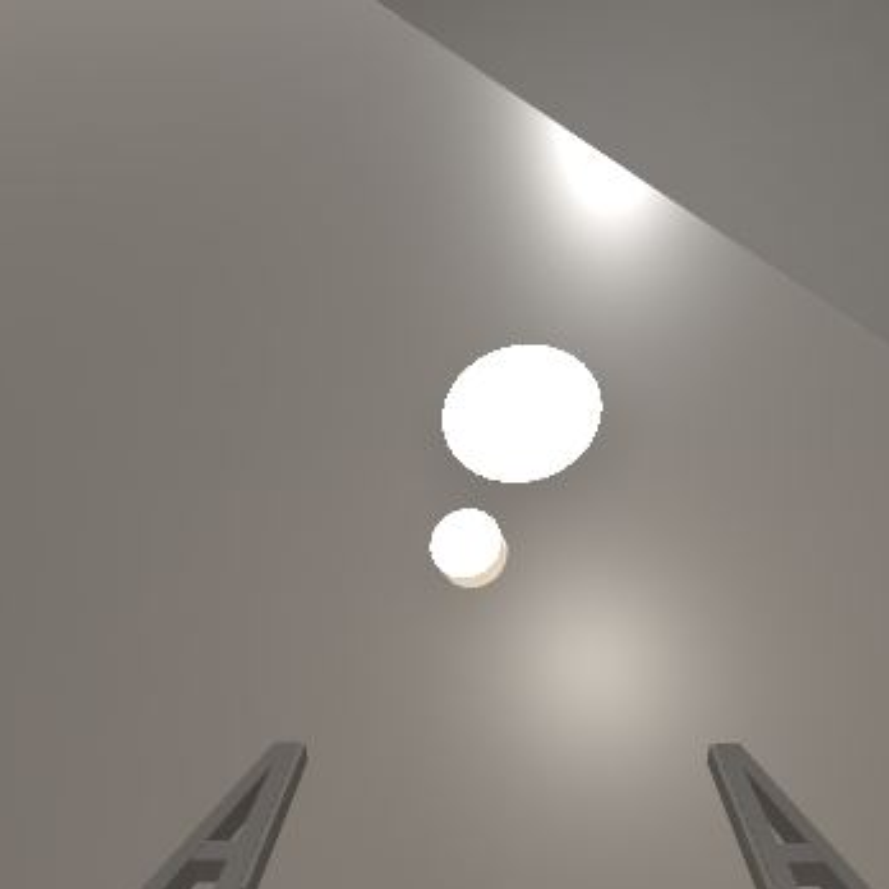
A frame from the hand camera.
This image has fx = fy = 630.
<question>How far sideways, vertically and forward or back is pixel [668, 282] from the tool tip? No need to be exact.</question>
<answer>Should be 11 cm right, 6 cm up and 37 cm forward.</answer>
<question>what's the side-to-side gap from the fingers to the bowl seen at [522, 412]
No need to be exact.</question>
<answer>From here, 1 cm right.</answer>
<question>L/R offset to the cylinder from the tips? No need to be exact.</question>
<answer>About 2 cm left.</answer>
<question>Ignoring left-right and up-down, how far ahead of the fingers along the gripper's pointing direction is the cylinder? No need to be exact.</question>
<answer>I'd say 23 cm.</answer>
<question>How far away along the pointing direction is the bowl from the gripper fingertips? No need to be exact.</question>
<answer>Roughly 30 cm.</answer>
